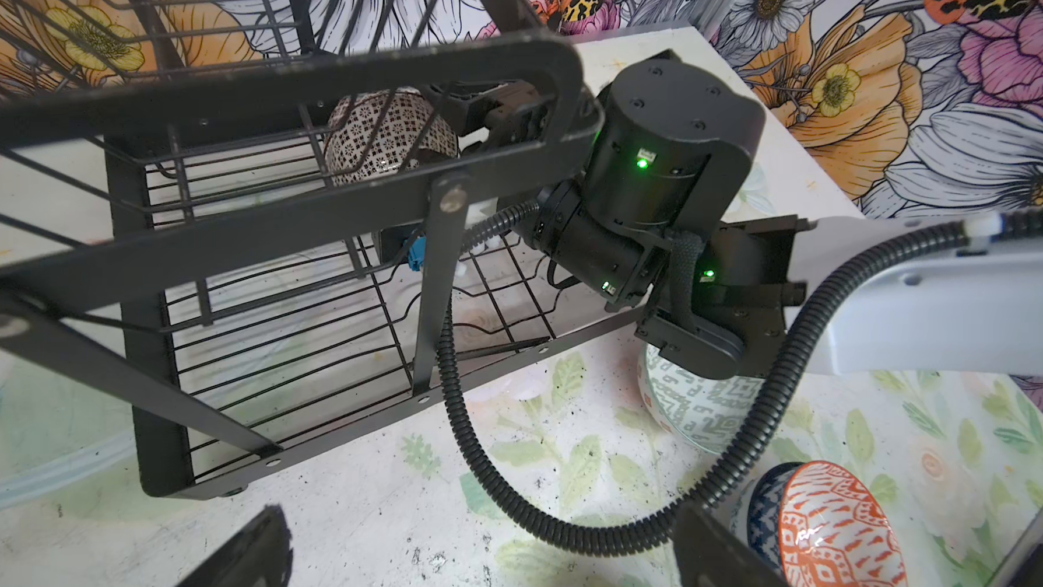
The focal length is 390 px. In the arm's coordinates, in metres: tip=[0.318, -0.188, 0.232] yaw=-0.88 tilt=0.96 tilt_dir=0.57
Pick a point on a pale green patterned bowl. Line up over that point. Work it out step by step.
Pale green patterned bowl: pixel (698, 407)
Spot straight below the gripper: (429, 531)
Offset right in the image ≈ 0.238 m
Offset up in the image ≈ 0.089 m
Image right, in the arm's axes = (cos(yaw), sin(yaw)) = (cos(-0.88), sin(-0.88)) = (0.637, -0.771)
Image up, in the arm's axes = (-sin(yaw), cos(yaw)) = (0.771, 0.637)
Move = offset right * image right + offset up * image up = 0.238 * (0.637, -0.771) + 0.089 * (0.771, 0.637) = (0.220, -0.127) m
New position = tip + move = (0.318, -0.188) + (0.220, -0.127) = (0.538, -0.315) m
Length of the move = sqrt(0.220^2 + (-0.127)^2) = 0.254 m
Lined up to begin with (within 0.02 m)? 0.254 >= 0.02, so no
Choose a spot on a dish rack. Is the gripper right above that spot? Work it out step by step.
Dish rack: pixel (259, 373)
Spot straight below the gripper: (429, 531)
Offset right in the image ≈ -0.136 m
Offset up in the image ≈ 0.102 m
Image right, in the arm's axes = (cos(yaw), sin(yaw)) = (cos(-0.88), sin(-0.88)) = (0.637, -0.771)
Image up, in the arm's axes = (-sin(yaw), cos(yaw)) = (0.771, 0.637)
Move = offset right * image right + offset up * image up = -0.136 * (0.637, -0.771) + 0.102 * (0.771, 0.637) = (-0.008, 0.170) m
New position = tip + move = (0.318, -0.188) + (-0.008, 0.170) = (0.310, -0.018) m
Length of the move = sqrt((-0.008)^2 + 0.170^2) = 0.170 m
Lined up (within 0.02 m)? 0.170 >= 0.02, so no
